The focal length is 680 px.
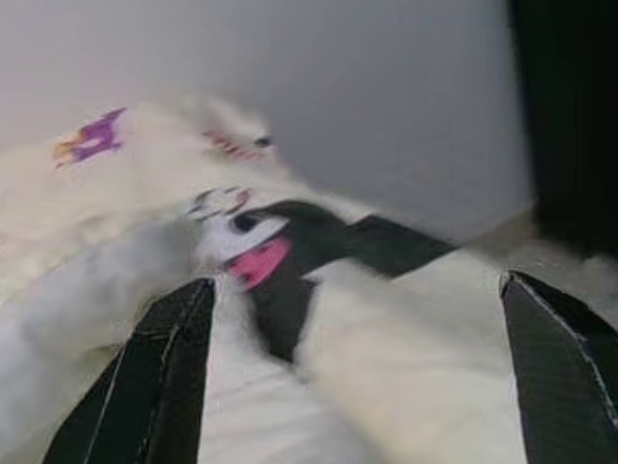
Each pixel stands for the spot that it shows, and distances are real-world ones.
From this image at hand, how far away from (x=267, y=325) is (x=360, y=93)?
2.036 feet

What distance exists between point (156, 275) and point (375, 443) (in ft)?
0.440

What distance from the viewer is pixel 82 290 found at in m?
0.275

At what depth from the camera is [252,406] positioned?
234 millimetres

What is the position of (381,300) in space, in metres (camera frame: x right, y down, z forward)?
(0.034, 0.033, 0.322)

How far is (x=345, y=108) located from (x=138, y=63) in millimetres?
279

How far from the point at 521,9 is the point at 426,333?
0.746 metres

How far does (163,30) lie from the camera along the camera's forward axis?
0.808 metres

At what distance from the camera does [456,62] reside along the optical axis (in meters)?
0.943

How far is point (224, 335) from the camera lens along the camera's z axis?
12.22 inches

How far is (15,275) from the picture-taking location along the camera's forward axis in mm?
270

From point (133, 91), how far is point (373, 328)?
610mm

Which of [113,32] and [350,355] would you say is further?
[113,32]

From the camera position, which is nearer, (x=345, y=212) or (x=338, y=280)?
(x=338, y=280)

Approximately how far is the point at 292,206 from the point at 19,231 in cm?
33.3

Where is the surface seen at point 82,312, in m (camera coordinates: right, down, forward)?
(-0.092, 0.033, 0.269)

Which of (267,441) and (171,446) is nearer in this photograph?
(171,446)

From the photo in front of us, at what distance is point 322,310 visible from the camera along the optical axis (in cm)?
32.7

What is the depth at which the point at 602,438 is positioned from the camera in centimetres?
7.8

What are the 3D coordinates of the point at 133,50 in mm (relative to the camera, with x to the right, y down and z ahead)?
(-213, -220, 803)

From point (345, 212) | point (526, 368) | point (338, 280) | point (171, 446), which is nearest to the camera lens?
point (171, 446)

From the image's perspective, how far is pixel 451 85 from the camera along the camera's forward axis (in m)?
0.954

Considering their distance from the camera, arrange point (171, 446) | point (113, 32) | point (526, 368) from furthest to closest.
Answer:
point (113, 32), point (526, 368), point (171, 446)
